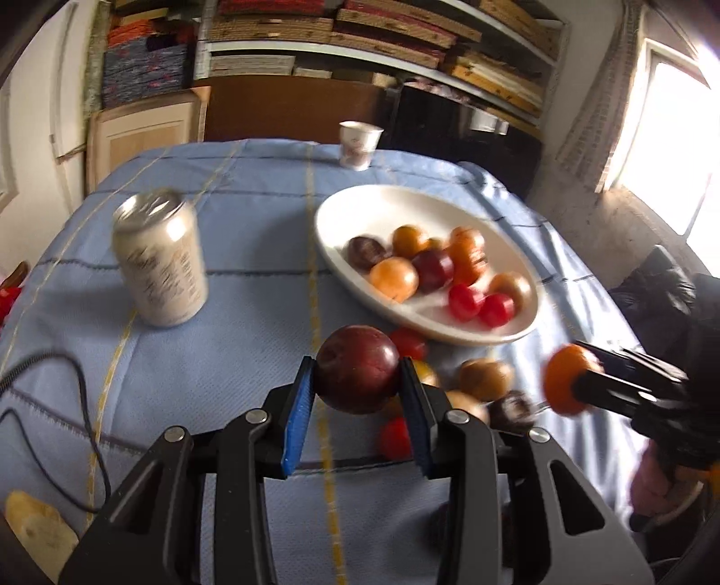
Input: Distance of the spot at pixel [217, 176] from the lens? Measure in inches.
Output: about 14.5 inches
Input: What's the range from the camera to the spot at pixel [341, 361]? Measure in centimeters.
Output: about 10.8 centimeters
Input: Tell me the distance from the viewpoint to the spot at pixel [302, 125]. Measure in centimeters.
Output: about 106.8 centimeters
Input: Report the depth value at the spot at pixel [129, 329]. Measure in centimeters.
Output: about 16.5 centimeters
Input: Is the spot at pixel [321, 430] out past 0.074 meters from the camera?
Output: yes
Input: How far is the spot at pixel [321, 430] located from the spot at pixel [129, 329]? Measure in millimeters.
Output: about 170 millimeters
